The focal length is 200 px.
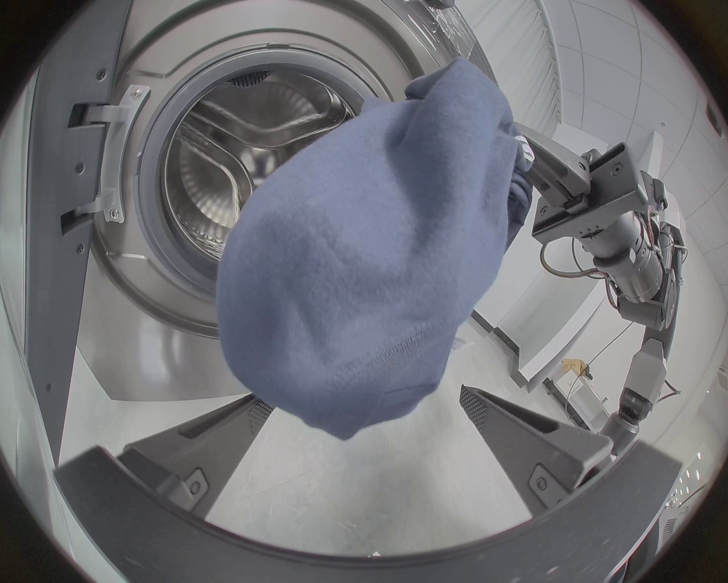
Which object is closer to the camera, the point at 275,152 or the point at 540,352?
the point at 275,152

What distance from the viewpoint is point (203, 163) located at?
0.307 m

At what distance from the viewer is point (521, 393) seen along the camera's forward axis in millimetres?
1276

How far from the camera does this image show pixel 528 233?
1762 millimetres

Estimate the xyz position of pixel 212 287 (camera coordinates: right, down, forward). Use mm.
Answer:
(-204, -4, 224)

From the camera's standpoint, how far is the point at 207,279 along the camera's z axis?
0.715 ft

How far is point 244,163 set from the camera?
0.352 meters

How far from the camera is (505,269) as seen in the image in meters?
1.957

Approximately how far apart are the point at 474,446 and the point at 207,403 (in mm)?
961

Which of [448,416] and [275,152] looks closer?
[275,152]

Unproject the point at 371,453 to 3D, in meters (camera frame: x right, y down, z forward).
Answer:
(0.022, 0.454, 0.450)

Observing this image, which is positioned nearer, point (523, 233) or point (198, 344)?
point (198, 344)

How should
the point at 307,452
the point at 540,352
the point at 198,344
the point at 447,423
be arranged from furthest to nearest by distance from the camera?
the point at 540,352 → the point at 447,423 → the point at 307,452 → the point at 198,344

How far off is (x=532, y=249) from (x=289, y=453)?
8.616 ft

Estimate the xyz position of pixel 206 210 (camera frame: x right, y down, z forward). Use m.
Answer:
(-0.371, -0.189, 0.369)

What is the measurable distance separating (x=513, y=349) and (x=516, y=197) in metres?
2.787

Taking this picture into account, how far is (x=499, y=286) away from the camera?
202.1cm

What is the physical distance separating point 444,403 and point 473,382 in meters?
0.397

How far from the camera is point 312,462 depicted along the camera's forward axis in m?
0.365

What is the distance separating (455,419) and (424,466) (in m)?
0.319

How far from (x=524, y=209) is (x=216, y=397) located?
2.024 ft

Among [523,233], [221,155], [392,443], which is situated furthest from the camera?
[523,233]

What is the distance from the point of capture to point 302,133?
37.5 centimetres
